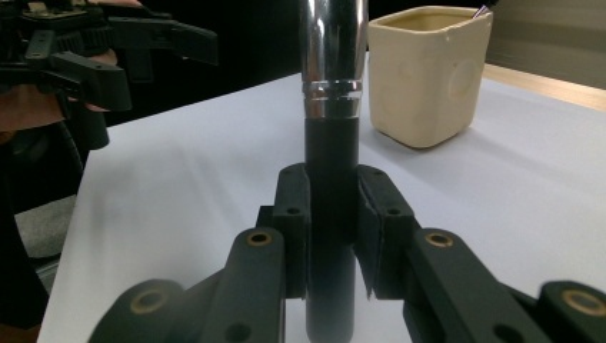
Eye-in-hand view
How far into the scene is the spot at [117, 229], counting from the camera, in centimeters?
26.7
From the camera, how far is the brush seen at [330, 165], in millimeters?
79
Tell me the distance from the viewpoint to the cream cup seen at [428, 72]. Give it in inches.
9.6
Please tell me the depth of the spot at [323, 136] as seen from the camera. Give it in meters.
0.078
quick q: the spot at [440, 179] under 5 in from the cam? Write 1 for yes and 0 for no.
0
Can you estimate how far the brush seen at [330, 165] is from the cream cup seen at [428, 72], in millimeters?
203
